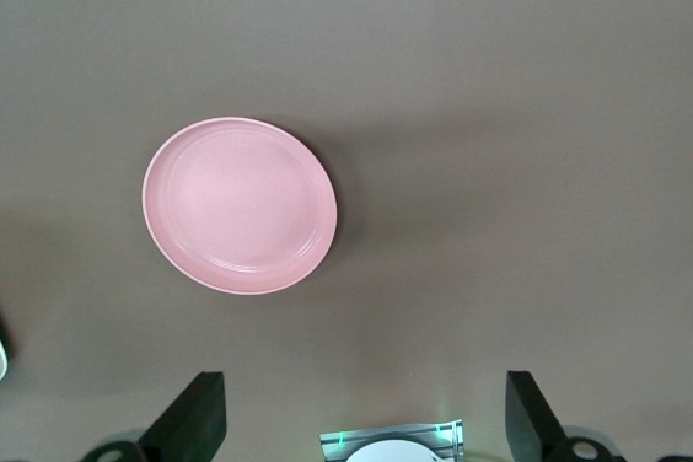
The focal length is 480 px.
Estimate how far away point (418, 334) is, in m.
0.590
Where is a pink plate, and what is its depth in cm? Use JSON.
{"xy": [238, 199], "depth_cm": 51.0}
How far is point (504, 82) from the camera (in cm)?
48.1
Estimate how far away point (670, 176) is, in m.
0.527
